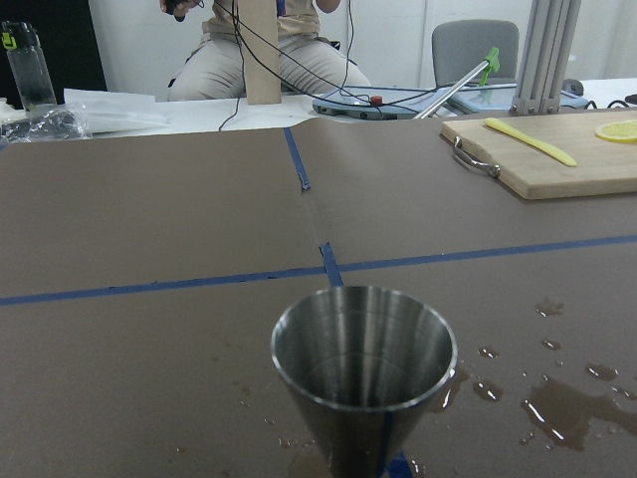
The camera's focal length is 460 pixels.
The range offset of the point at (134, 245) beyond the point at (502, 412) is 15.9 cm.
